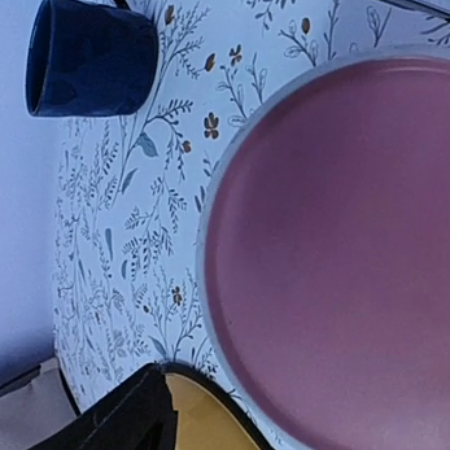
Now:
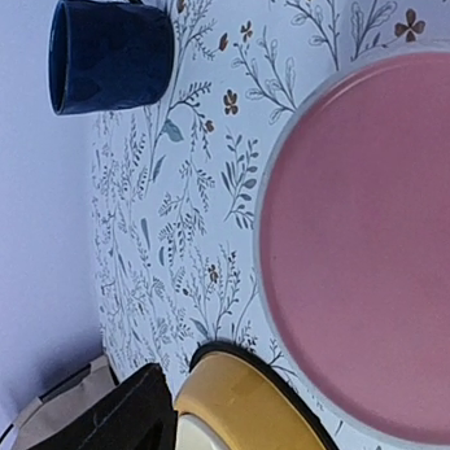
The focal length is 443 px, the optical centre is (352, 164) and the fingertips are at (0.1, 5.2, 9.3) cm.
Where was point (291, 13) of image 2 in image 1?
[284, 44]
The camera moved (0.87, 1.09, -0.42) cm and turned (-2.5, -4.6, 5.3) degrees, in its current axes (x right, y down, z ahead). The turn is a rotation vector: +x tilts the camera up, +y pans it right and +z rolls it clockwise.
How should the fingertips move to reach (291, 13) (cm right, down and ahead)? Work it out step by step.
Match in image 1: (284, 44)
Lens distortion: small
Without the rotation = (284, 44) rotated by (2.5, 4.6, -5.3) degrees = (308, 30)
Parallax in x = 308 − 291 = 17 px
Pixels from centre = 308 − 352 = -44 px
Depth = (focal length × move right − pixels from centre × move ahead) / parallax = (443 × 0.87 − (-44) × (-0.42)) / 17 = (385.41 − 18.48) / 17 = 366.93 / 17 = 21.6 cm
Right of the camera ≈ -3.1 cm
Down from the camera ≈ -7.7 cm
Offset = (right, down, depth) − fingertips = (-3.1, -7.7, 21.6) − (0.1, 5.2, 9.3) = (-3.2, -12.9, 12.3) cm
If I closed now, would that point be between the fingertips? no
